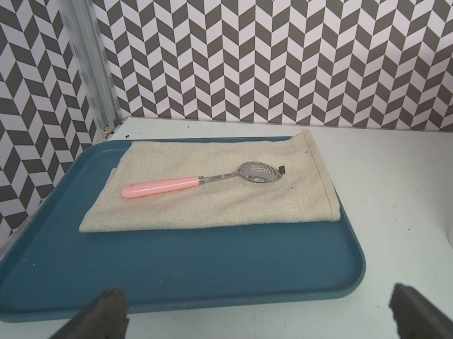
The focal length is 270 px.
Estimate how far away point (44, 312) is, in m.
0.209
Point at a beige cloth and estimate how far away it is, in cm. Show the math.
Pixel: (235, 200)
Opposite edges: (104, 187), (328, 175)
Apparent size = sqrt((328 - 104)**2 + (187 - 175)**2) = 224 px
Actual size ~ 26.4 cm
Distance = focal length * actual size / apparent size = 270 * 26.4 / 224 = 31.8 cm
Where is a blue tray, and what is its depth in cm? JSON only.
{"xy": [178, 269], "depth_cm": 24.5}
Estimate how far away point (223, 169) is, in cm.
34.4
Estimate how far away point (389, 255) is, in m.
0.263
